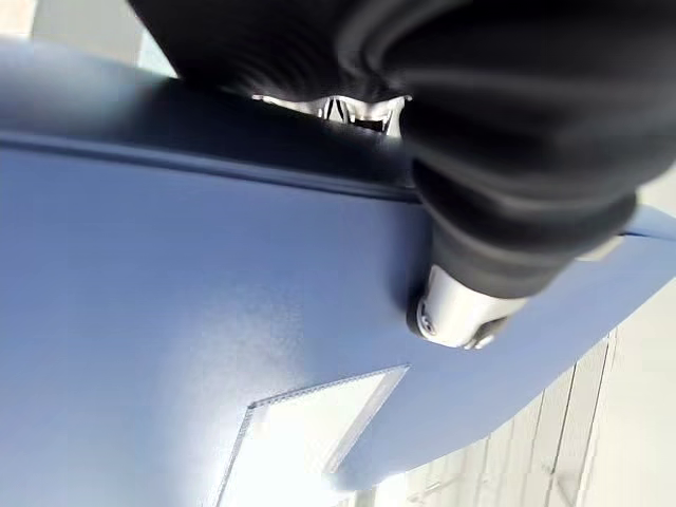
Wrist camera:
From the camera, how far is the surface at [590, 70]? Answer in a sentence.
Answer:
It's about 4.2 cm away.
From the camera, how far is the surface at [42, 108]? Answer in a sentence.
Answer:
It's about 4.6 cm away.
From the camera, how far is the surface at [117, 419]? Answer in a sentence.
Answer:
It's about 8.1 cm away.
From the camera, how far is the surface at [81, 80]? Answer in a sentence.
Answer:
It's about 5.8 cm away.
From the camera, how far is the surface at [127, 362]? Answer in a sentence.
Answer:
It's about 7.0 cm away.
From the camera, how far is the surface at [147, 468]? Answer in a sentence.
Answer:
It's about 10.1 cm away.
